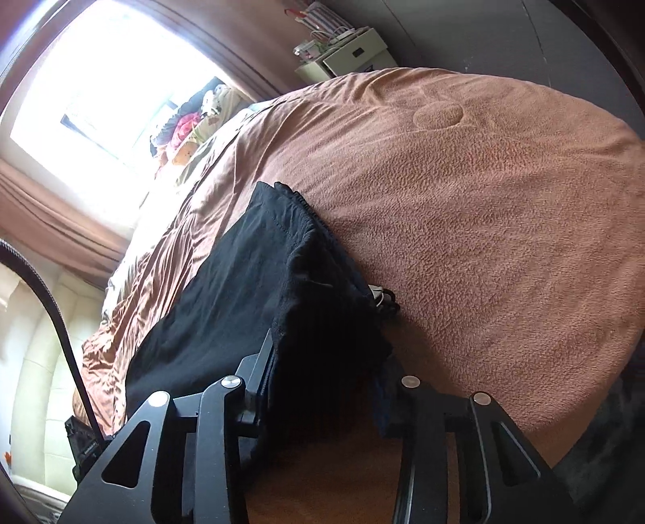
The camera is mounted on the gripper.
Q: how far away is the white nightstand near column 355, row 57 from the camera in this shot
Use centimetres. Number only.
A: 89.1
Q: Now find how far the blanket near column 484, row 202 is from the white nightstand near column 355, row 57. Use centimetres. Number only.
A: 127.6
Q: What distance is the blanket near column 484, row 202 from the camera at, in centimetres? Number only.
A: 11.5
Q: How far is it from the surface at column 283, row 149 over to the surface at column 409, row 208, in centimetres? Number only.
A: 26.1
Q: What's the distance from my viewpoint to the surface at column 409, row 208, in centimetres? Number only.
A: 14.7
